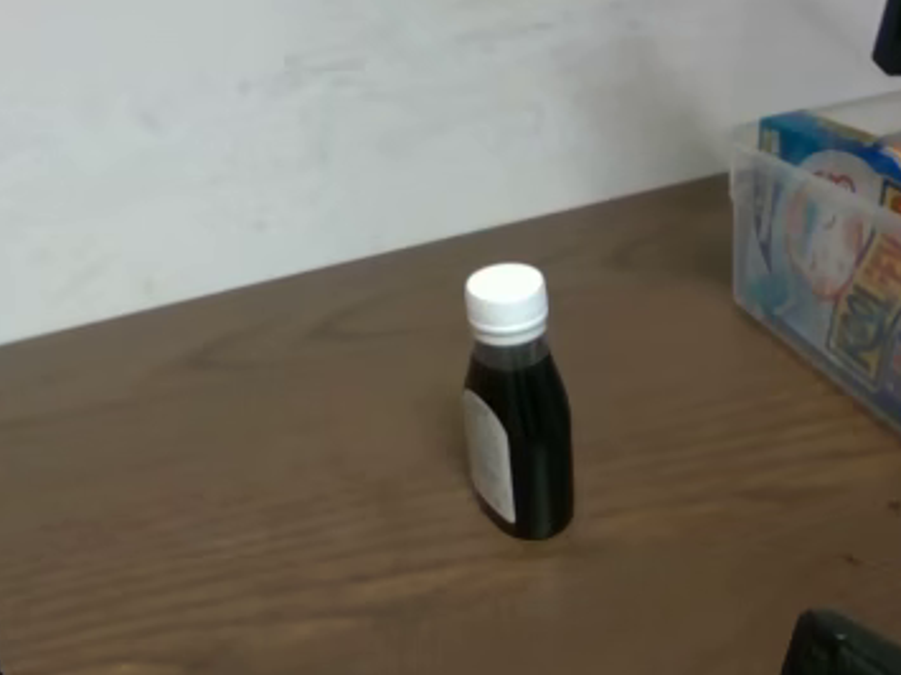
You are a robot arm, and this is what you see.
<question>The bottle is how far from the camera?
[A] 31.4 cm [B] 149.2 cm [C] 68.4 cm</question>
<answer>[A] 31.4 cm</answer>
<question>Width across the bottle, please.
[A] 2.0 cm [B] 1.1 cm [C] 7.2 cm [D] 3.8 cm</question>
<answer>[D] 3.8 cm</answer>
